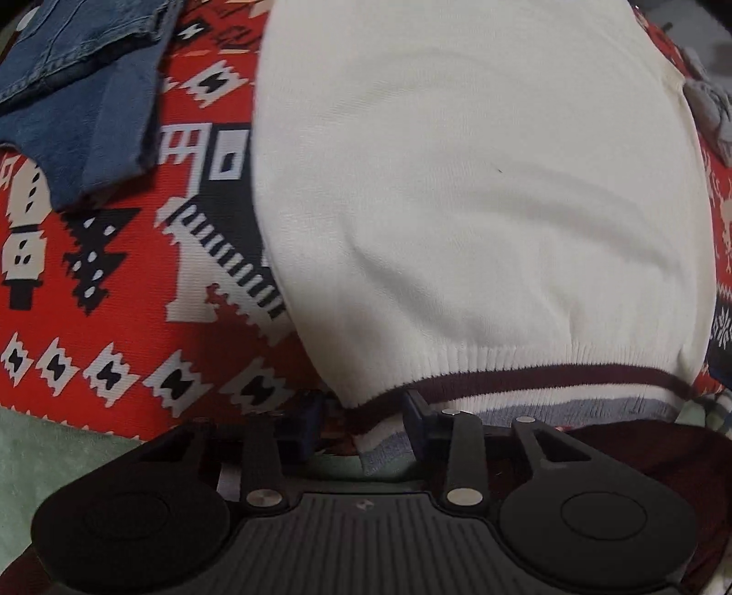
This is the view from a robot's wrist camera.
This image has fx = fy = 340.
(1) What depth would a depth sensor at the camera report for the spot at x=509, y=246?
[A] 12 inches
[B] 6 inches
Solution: B
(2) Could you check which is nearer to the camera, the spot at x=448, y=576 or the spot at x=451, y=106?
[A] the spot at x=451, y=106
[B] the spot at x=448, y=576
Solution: B
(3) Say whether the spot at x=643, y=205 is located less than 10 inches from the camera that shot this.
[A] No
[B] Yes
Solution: B
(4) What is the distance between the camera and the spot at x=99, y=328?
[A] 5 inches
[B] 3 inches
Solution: A
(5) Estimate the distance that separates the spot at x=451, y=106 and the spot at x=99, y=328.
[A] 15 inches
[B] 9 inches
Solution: B
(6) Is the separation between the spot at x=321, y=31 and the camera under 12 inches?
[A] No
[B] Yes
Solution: B
